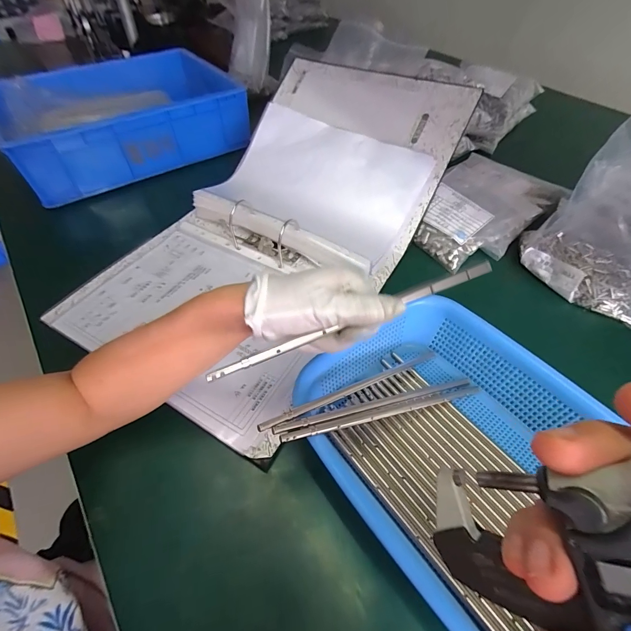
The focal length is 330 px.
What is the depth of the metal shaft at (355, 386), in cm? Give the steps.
Edge pixels: (257, 429), (433, 354)
True size ≈ 17.8 cm
Apparent size = √((433 − 257)² + (429 − 354)²) = 191 px
Distance from the camera = focal length × true size / apparent size = 330 × 17.8 / 191 = 30.8 cm
